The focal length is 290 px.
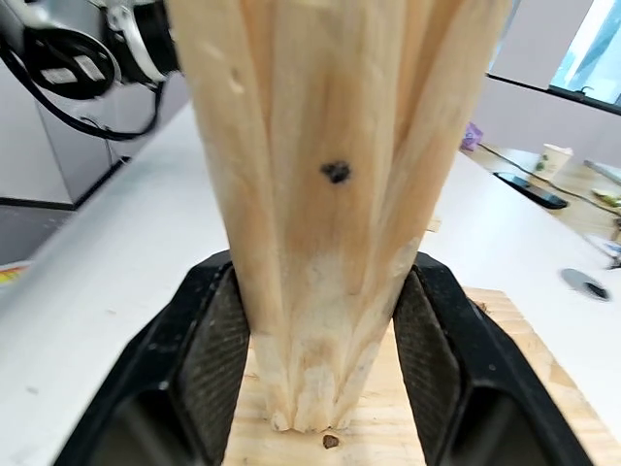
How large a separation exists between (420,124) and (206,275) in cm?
5.6

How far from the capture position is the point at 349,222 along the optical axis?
6.0 cm

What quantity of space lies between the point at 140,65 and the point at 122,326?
0.24m

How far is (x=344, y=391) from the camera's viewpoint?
0.357 feet

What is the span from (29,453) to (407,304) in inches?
7.21

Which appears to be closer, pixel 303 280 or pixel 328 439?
pixel 303 280

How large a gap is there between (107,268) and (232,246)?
0.22 meters

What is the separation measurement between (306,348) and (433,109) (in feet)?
0.22

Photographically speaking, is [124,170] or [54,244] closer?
[54,244]

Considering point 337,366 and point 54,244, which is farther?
point 54,244

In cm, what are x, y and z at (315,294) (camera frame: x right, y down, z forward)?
(0.0, 1.3, 7.2)

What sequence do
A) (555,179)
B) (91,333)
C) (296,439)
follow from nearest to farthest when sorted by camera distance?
(296,439) < (91,333) < (555,179)

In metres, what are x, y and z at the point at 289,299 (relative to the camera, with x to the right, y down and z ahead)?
(-0.006, 0.014, 0.074)

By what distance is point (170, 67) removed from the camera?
284mm

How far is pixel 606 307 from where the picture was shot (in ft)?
1.01

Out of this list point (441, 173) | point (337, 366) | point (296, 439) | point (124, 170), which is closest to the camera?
point (441, 173)

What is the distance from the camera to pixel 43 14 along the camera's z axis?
8.80 inches

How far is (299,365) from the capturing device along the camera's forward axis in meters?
0.09

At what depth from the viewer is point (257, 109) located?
0.168 ft

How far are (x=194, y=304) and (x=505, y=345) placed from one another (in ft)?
0.20

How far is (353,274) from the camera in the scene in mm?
69

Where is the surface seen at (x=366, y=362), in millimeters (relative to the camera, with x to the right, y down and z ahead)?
(17, 39, 97)

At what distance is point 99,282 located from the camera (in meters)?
0.22
